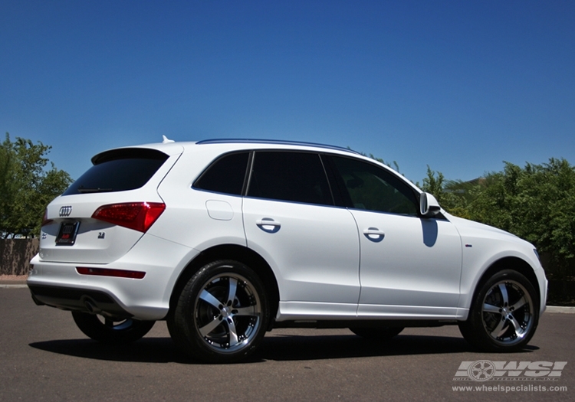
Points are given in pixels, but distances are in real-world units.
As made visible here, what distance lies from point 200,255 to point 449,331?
17.5 feet

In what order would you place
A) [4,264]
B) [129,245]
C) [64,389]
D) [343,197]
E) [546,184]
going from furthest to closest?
1. [4,264]
2. [546,184]
3. [343,197]
4. [129,245]
5. [64,389]

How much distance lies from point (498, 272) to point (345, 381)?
2.84 metres

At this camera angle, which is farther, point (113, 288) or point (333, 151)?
point (333, 151)

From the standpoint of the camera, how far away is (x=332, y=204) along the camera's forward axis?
21.3 ft

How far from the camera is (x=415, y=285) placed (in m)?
6.74

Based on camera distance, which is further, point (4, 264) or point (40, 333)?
point (4, 264)

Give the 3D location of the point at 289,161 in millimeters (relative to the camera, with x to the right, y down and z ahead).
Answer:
(18, -362, 6520)

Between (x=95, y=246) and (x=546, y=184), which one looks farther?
(x=546, y=184)

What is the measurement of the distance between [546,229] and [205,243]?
71.3 ft

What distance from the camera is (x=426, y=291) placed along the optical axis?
680 centimetres

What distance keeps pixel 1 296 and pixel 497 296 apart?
12.3 m

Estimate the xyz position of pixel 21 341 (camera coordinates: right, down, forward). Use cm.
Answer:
(-265, 140, 703)

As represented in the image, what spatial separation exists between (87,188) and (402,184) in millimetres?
3102

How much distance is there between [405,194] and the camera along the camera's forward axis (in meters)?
7.11

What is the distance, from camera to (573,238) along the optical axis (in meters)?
23.3

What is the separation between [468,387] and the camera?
521 centimetres

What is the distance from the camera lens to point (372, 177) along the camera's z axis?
7004 mm

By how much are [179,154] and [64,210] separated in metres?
1.09

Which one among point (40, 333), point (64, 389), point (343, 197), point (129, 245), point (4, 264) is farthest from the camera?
point (4, 264)

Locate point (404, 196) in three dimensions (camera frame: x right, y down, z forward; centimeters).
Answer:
(118, -5, 710)

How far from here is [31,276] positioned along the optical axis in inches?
242

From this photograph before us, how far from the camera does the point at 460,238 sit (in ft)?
23.4
